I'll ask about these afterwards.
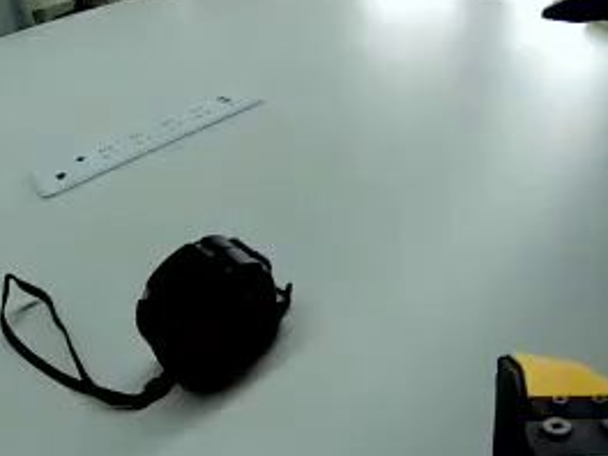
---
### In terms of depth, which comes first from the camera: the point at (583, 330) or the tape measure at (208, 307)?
the tape measure at (208, 307)

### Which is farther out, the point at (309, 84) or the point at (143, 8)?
the point at (143, 8)

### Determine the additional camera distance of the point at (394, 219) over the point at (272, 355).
~10.9cm

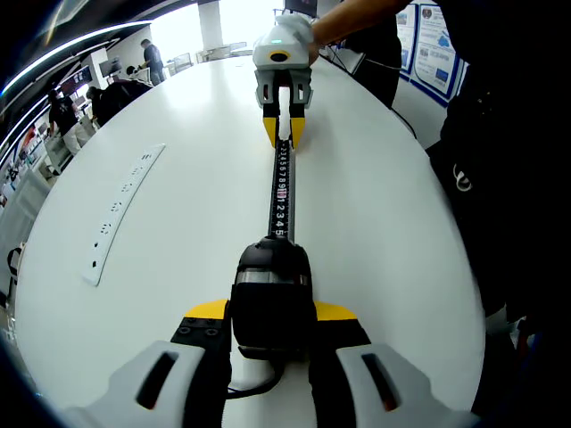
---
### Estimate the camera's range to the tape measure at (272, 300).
~8.3cm

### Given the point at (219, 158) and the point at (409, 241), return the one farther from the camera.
the point at (219, 158)

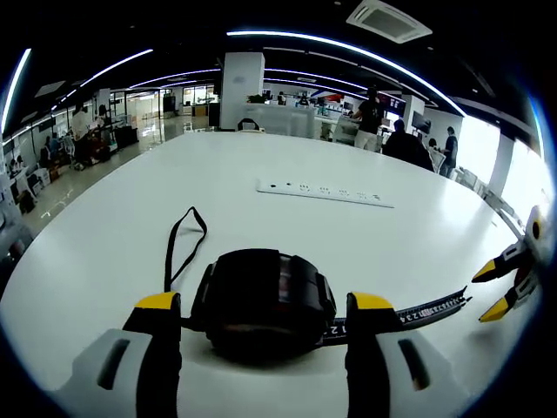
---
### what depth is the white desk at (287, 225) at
~25.3cm

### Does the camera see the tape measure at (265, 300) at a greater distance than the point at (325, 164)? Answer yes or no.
no

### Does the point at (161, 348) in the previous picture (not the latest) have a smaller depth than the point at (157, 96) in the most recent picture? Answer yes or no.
yes

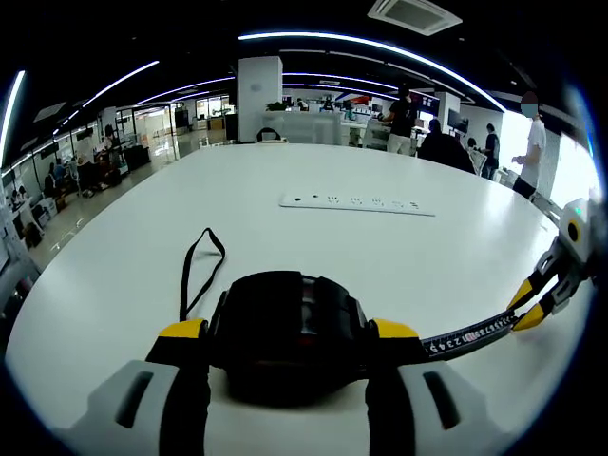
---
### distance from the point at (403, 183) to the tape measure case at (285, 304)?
~49.2cm

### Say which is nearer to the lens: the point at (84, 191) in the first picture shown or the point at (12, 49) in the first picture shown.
the point at (84, 191) in the first picture shown

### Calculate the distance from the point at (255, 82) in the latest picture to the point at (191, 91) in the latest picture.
~214.1cm

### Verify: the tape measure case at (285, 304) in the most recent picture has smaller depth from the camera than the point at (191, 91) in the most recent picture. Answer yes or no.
yes

